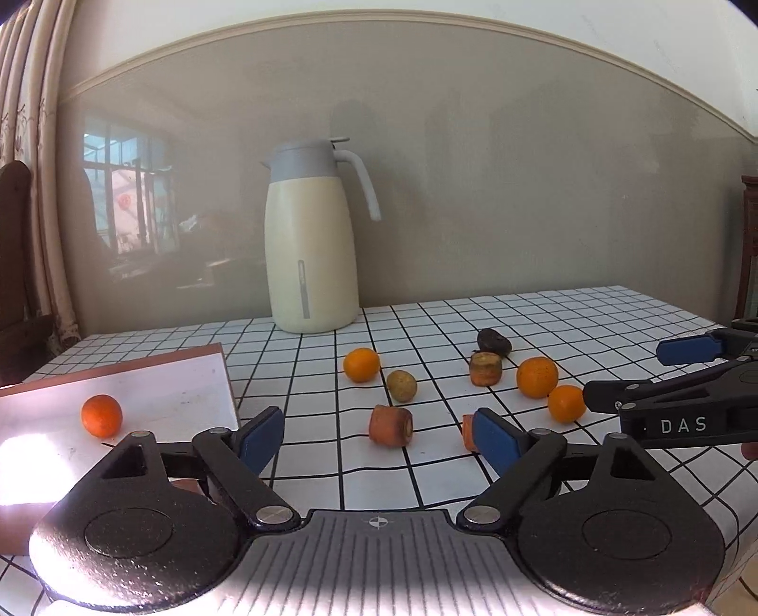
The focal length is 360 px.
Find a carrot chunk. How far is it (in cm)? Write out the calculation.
Position in the image: (391, 426)
Edges: (368, 424), (412, 430)
Apparent size = sqrt((412 - 368)**2 + (430 - 424)**2) = 44 px
True size ~ 3.2 cm
Distance = focal length * true size / apparent size = 360 * 3.2 / 44 = 26.2 cm
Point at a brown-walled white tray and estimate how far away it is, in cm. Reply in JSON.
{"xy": [180, 379], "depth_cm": 32.7}
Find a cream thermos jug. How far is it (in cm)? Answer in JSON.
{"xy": [311, 241], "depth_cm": 46.0}
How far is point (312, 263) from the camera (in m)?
0.466
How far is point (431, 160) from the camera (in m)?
0.576
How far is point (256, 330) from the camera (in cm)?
53.3
